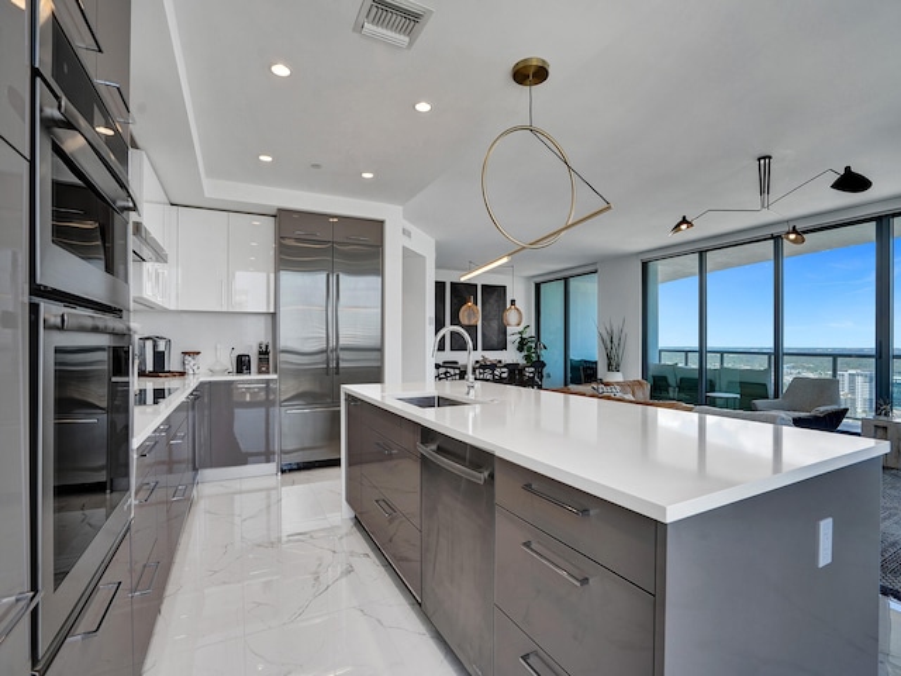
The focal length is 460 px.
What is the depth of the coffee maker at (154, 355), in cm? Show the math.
Edge pixels: (154, 335), (154, 373)
Actual size ≈ 33.7 cm
Apparent size = 373 - 335 = 38 px
Distance = focal length * actual size / apparent size = 460 * 33.7 / 38 = 407.9 cm
